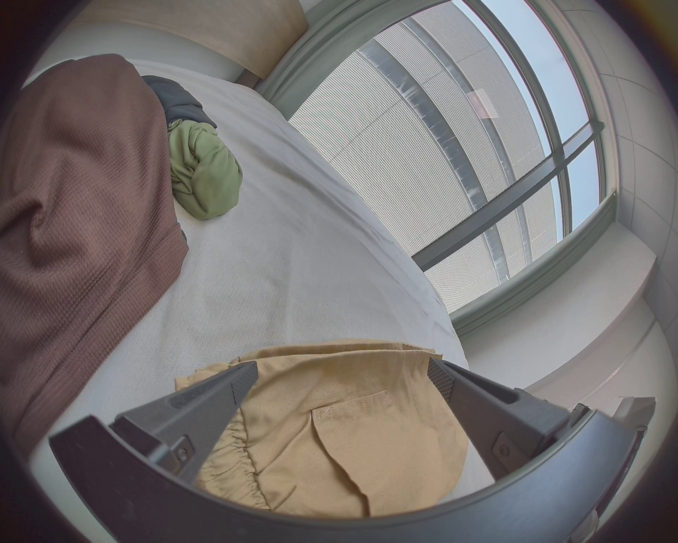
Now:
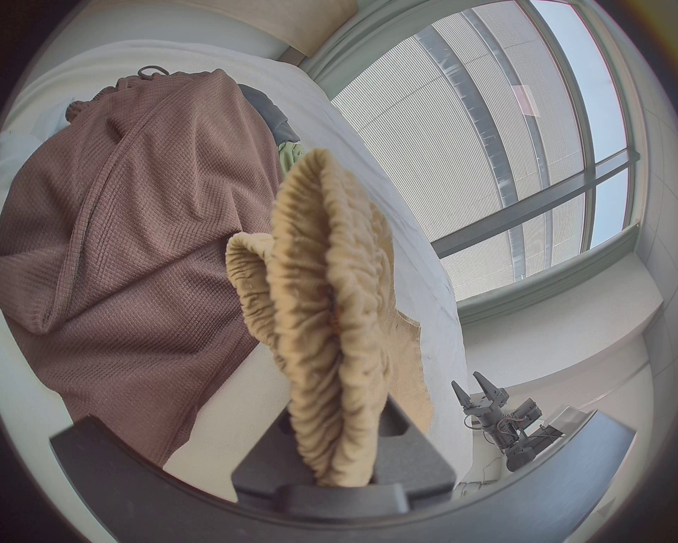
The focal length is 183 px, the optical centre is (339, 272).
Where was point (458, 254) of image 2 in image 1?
[439, 265]
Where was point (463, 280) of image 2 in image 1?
[450, 291]
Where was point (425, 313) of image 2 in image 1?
[417, 333]
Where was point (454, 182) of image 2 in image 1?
[424, 189]
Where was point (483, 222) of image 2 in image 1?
[461, 226]
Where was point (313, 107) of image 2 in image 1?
[260, 118]
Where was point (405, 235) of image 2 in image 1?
[378, 246]
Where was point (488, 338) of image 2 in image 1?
[488, 344]
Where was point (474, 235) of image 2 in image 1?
[453, 241]
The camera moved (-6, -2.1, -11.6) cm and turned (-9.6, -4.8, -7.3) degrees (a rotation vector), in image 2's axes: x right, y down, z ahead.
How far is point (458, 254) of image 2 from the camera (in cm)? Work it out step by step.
In image 1: (439, 265)
Lens distortion: too large to triangulate
Depth ≈ 138.2 cm
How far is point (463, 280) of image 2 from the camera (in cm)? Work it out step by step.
In image 1: (450, 291)
Lens distortion: too large to triangulate
Depth ≈ 154.7 cm
